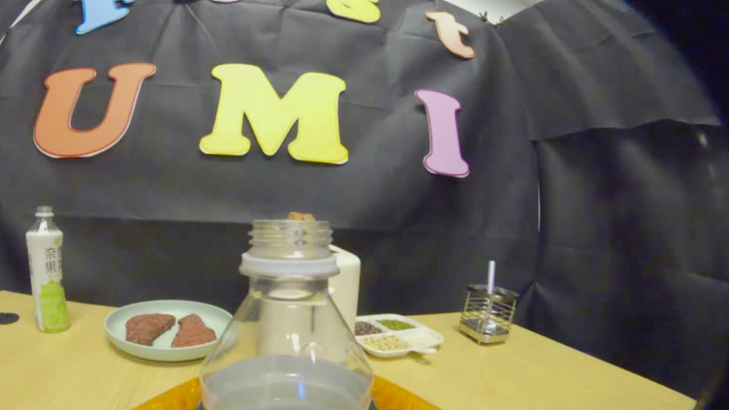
(1) the spot at column 68, row 132 vs the plate at column 171, row 352, which is further away
[a] the plate at column 171, row 352
[b] the spot at column 68, row 132
Solution: b
(2) What depth does the camera see the white-and-green bottle at column 46, row 271 at?
[a] 25 cm
[b] 13 cm
[c] 4 cm
[d] 7 cm
Solution: a
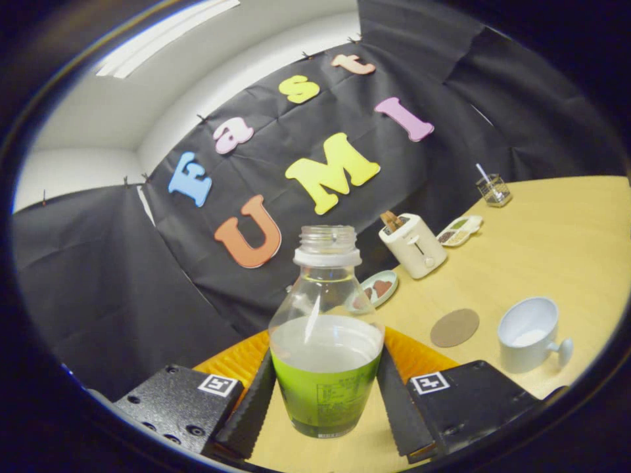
(3) the spot at column 247, row 227 vs the uncapped bottle at column 325, row 342, which is further away
[a] the spot at column 247, row 227
[b] the uncapped bottle at column 325, row 342
Solution: a
(4) What depth does the camera see the spot at column 256, row 271 at?
[a] 11 cm
[b] 45 cm
[c] 22 cm
[d] 91 cm
Solution: d
